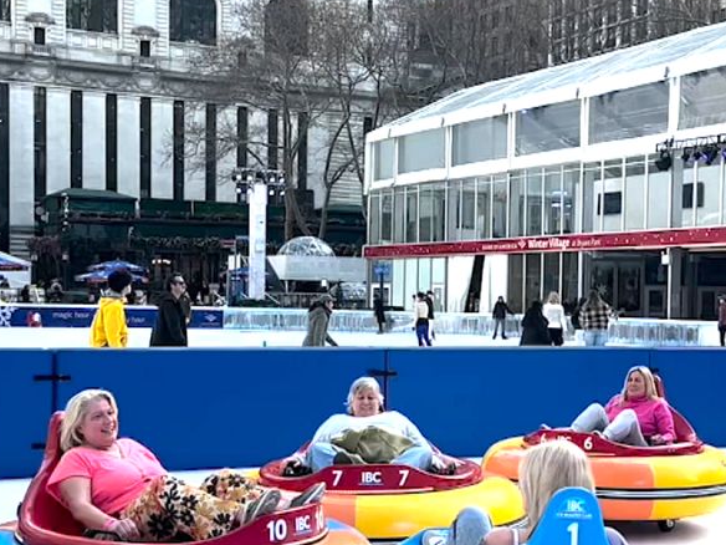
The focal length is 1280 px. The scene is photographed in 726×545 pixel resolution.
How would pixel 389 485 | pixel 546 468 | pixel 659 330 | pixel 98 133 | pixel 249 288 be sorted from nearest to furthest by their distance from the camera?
pixel 546 468, pixel 389 485, pixel 659 330, pixel 249 288, pixel 98 133

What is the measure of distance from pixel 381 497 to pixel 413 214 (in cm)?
4393

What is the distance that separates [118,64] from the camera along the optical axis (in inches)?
2991

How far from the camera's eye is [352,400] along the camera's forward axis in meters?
7.72

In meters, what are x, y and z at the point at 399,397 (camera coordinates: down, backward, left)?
(1.24, -12.65, -0.36)

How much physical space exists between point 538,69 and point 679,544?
58.1 m

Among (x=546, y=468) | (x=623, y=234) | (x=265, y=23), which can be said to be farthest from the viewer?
(x=265, y=23)

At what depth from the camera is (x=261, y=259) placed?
45467mm

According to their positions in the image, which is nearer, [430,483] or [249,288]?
[430,483]

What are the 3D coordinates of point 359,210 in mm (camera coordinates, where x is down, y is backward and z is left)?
(-3523, -74100, 159)

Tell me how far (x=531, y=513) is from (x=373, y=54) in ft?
187

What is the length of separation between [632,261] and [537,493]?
37.5 metres

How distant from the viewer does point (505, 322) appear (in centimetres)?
3664

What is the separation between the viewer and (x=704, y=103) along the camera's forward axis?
36772mm

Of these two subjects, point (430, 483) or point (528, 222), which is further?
point (528, 222)

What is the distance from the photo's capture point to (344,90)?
6622 centimetres

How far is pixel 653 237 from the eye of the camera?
37.5 meters

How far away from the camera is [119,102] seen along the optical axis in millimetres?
76288

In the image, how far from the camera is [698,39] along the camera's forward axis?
40342 mm

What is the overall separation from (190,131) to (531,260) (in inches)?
1405

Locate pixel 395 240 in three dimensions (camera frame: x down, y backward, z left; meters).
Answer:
(-1.28, -52.06, -1.35)

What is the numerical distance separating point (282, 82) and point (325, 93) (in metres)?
2.02
